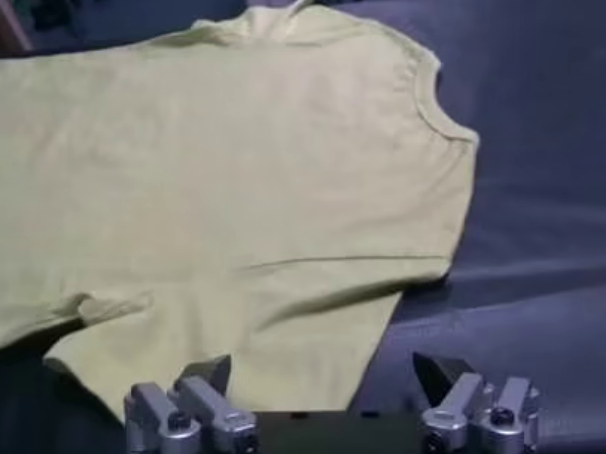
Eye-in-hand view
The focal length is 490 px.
Prompt: If I'm looking through this camera, how far away is the surface at 57,168? Answer in a sentence.
Response: The surface at 57,168 sits 42.4 cm from the camera.

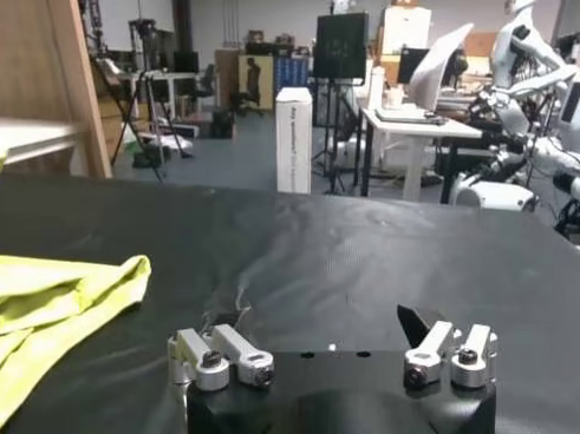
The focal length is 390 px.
Prompt: If I'm looking through this camera, how far away is the surface at 484,304? Answer in a sentence.
Response: The surface at 484,304 sits 36.2 cm from the camera.

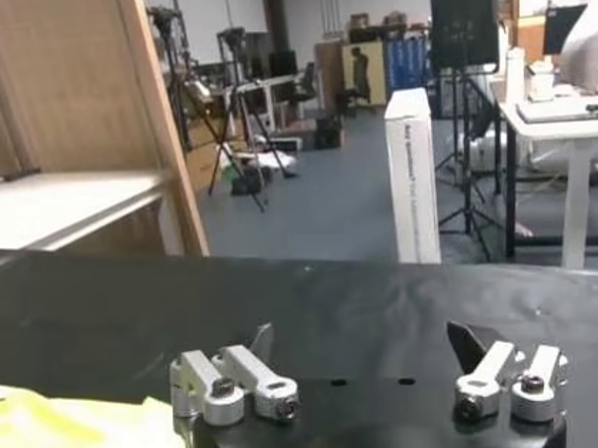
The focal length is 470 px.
Prompt: If I'm looking through this camera, how far away is the surface at 304,30? Answer in a sentence.
Response: The surface at 304,30 sits 613.4 cm from the camera.

